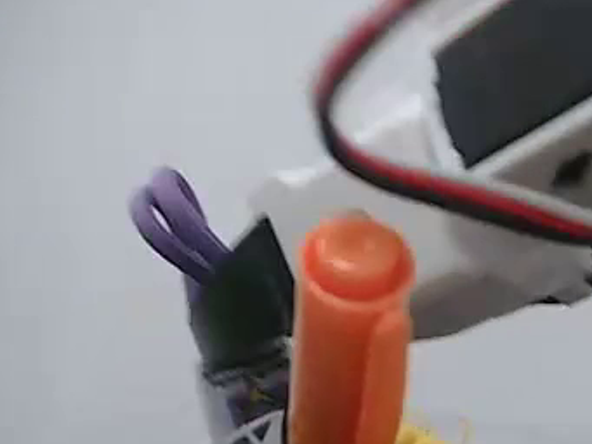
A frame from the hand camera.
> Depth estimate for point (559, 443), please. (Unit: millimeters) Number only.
687
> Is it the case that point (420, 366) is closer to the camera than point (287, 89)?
Yes
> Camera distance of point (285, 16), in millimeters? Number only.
1032
